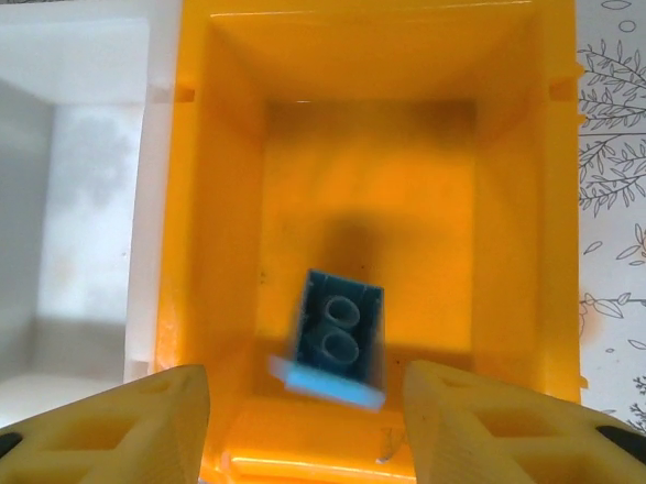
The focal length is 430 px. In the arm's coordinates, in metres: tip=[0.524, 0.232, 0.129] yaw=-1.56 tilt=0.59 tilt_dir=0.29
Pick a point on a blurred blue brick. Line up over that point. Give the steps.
Blurred blue brick: pixel (335, 336)
Going straight down, the gripper lands at: (334, 342)
Gap right in the picture: about 0.000 m
Gap up in the picture: about 0.002 m
Picture right, in the arm's axes = (cos(yaw), sin(yaw)) = (cos(-1.56), sin(-1.56)) = (0.011, -1.000)
Picture up, in the arm's axes = (-sin(yaw), cos(yaw)) = (1.000, 0.011)
Move = gap right * picture right + gap up * picture up = 0.000 * (0.011, -1.000) + 0.002 * (1.000, 0.011) = (0.002, 0.000) m
Goal = tip + move = (0.524, 0.232) + (0.002, 0.000) = (0.526, 0.232) m
Length of the move = sqrt(0.002^2 + 0.000^2) = 0.002 m
Lined up before moving (within 0.02 m)? 0.002 < 0.02, so yes
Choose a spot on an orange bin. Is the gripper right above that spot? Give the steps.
Orange bin: pixel (215, 177)
Going straight down, the gripper lands at: (334, 342)
Gap right in the picture: about -0.038 m
Gap up in the picture: about 0.057 m
Picture right, in the arm's axes = (cos(yaw), sin(yaw)) = (cos(-1.56), sin(-1.56)) = (0.011, -1.000)
Picture up, in the arm's axes = (-sin(yaw), cos(yaw)) = (1.000, 0.011)
Move = gap right * picture right + gap up * picture up = -0.038 * (0.011, -1.000) + 0.057 * (1.000, 0.011) = (0.057, 0.039) m
Goal = tip + move = (0.524, 0.232) + (0.057, 0.039) = (0.581, 0.271) m
Length of the move = sqrt(0.057^2 + 0.039^2) = 0.069 m
Lined up (within 0.02 m)? 0.069 >= 0.02, so no
